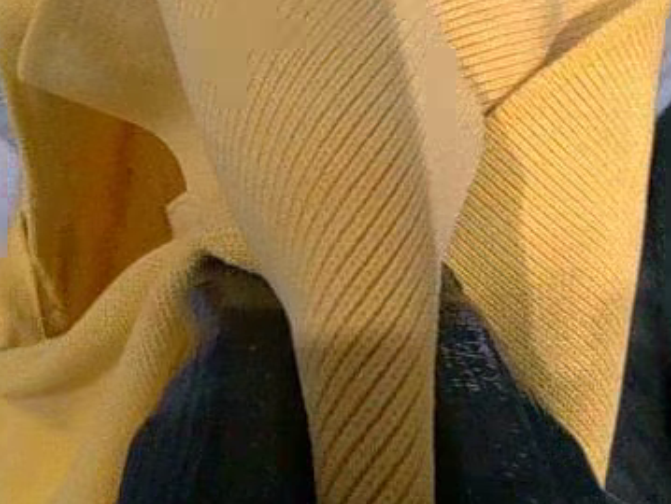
[INFO] measured depth of point (378,430) (cm): 6
[INFO] Euclidean point (615,150)–point (313,193) (cm): 6
[INFO] line length point (357,103) to point (546,426) (cm): 3
[INFO] point (329,77) camera range (cm): 7
[INFO] depth reading for point (357,103) (cm): 7
[INFO] camera depth of point (313,193) (cm): 6
